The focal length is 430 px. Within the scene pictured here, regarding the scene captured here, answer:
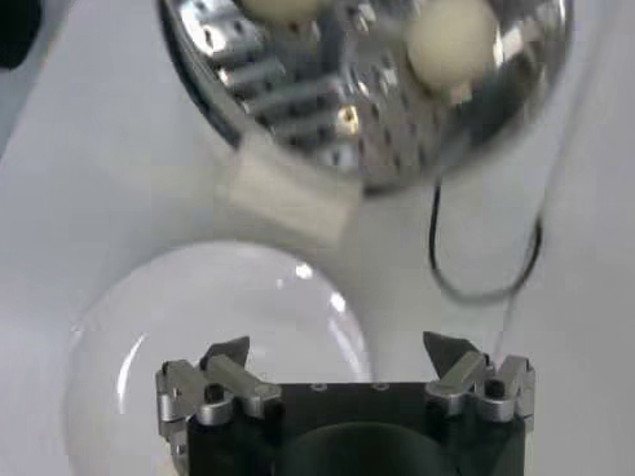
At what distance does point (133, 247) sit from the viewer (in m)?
0.436

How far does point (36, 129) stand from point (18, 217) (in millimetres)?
88

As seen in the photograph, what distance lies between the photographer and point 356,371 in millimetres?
477

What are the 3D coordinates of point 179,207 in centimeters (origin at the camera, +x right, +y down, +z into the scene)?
(-14.5, -3.2, 44.8)

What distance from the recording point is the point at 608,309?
566mm

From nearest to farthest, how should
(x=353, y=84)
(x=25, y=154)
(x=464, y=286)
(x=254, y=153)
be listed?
(x=254, y=153)
(x=353, y=84)
(x=25, y=154)
(x=464, y=286)

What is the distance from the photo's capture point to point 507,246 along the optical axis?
54.6 centimetres

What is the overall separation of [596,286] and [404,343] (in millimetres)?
291

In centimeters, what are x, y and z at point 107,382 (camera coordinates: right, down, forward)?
(-20.7, 14.2, 41.6)

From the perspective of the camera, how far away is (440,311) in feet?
1.711

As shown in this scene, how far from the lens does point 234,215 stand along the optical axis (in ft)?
1.518

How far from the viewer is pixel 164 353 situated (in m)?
0.434

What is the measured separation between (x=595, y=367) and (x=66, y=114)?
0.698m

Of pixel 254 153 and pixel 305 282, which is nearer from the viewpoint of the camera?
pixel 254 153

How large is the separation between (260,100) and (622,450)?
22.12 inches

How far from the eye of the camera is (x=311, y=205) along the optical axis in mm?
281

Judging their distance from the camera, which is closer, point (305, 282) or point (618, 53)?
point (305, 282)

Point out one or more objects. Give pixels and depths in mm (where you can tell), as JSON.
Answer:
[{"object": "steamer", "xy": [292, 118], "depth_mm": 328}, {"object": "plate", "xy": [122, 374], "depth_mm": 422}, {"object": "black cord", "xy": [433, 241]}]
